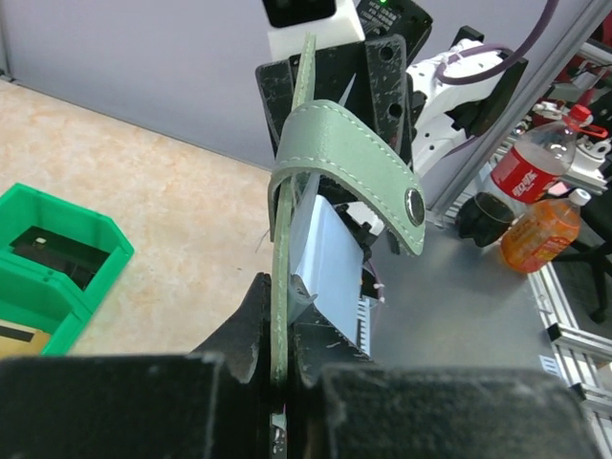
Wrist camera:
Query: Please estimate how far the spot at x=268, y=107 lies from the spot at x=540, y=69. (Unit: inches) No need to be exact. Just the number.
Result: 27
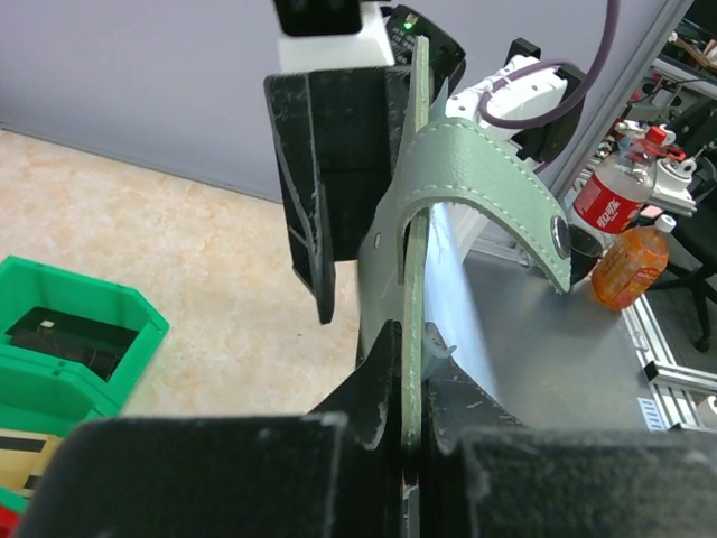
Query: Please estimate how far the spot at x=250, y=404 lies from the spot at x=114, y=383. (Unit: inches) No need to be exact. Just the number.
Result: 6
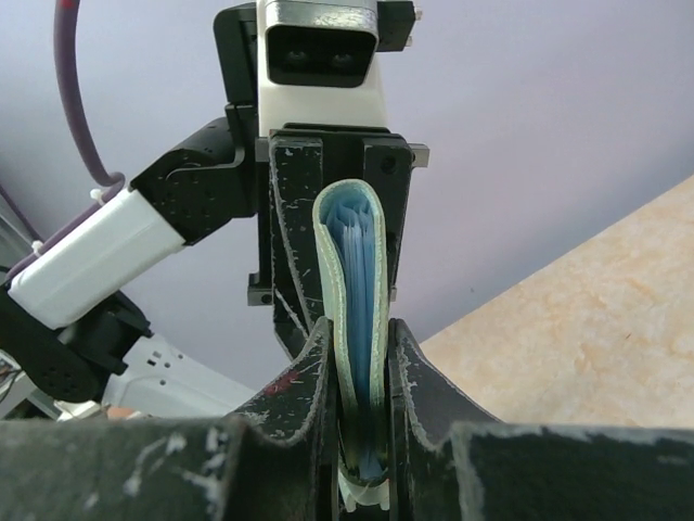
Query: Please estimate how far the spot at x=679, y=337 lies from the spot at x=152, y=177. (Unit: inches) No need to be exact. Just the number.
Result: 21
